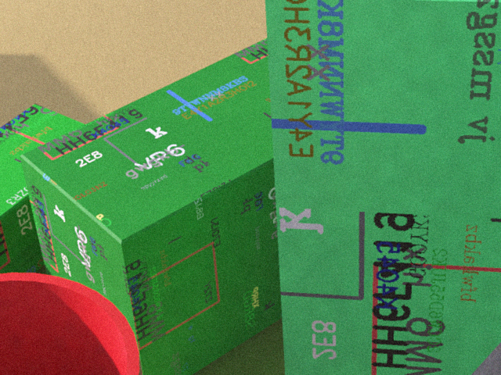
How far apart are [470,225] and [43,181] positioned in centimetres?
18.7

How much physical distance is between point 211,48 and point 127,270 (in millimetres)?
248

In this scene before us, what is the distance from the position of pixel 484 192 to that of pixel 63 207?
0.608 ft

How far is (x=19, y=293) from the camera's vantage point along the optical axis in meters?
0.305

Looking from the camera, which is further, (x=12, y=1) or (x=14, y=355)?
(x=12, y=1)

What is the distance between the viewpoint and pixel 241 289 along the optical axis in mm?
411

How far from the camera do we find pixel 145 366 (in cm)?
39.7

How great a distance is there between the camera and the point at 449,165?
0.781 feet

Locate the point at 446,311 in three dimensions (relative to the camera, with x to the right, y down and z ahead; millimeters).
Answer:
(46, 29, 265)

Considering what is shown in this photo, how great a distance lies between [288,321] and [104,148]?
146 millimetres

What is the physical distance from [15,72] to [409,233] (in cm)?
37.6

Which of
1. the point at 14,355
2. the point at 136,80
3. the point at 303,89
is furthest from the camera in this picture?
the point at 136,80

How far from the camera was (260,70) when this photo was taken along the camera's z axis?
43.3cm

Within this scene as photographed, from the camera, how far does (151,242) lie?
0.368m

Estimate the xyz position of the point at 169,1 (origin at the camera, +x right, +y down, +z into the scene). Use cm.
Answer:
(-4.5, -10.4, 63.5)

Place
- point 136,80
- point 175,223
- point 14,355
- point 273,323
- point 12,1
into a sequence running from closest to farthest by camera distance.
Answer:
point 14,355
point 175,223
point 273,323
point 136,80
point 12,1

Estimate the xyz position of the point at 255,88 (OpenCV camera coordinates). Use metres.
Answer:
(0.002, -0.037, 0.423)

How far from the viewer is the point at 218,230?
387 millimetres

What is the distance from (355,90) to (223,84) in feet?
0.657

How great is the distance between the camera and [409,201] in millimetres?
246

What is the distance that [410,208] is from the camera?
247mm

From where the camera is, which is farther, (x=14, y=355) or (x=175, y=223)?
(x=175, y=223)

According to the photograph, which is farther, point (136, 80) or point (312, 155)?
point (136, 80)
